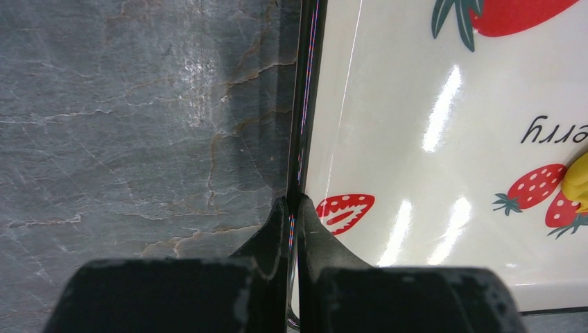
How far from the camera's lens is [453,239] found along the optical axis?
7.83 inches

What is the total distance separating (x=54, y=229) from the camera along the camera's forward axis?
0.154m

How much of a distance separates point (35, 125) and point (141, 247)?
8.0cm

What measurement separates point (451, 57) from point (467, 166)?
0.213ft

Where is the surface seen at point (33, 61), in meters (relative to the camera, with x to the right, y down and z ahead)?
(-0.098, -0.039, 0.110)

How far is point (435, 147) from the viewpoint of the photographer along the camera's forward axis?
154 mm

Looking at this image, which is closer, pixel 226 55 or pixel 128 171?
pixel 226 55

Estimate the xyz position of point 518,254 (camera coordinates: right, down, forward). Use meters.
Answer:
(0.161, 0.064, 0.219)

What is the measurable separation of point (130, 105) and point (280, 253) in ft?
0.298

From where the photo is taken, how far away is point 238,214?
0.164 metres

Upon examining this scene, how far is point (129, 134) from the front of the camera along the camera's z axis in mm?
131

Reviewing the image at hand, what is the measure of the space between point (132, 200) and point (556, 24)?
0.208 m

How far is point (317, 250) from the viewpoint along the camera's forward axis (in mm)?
83

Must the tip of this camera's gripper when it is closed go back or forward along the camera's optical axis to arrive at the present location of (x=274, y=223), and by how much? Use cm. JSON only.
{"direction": "back", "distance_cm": 4.2}

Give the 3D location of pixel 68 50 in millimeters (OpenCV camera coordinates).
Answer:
(-85, -43, 109)

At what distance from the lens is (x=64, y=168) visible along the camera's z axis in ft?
0.445

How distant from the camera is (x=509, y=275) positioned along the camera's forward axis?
0.235 m

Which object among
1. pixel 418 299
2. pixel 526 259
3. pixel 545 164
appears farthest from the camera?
pixel 526 259

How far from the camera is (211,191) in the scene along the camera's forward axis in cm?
15.3

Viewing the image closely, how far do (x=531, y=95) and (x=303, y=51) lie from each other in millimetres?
113

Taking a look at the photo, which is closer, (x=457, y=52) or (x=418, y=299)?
(x=418, y=299)

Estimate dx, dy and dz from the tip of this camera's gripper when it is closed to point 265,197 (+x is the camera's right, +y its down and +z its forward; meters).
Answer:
(-0.016, -0.003, 0.011)

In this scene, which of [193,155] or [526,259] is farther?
[526,259]

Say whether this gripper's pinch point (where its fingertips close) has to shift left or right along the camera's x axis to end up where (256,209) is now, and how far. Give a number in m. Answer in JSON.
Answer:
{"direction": "left", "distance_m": 0.021}

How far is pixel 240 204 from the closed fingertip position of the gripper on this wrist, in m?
0.031

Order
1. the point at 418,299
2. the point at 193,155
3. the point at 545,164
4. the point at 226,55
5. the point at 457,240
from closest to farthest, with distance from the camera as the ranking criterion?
the point at 418,299 < the point at 226,55 < the point at 193,155 < the point at 545,164 < the point at 457,240
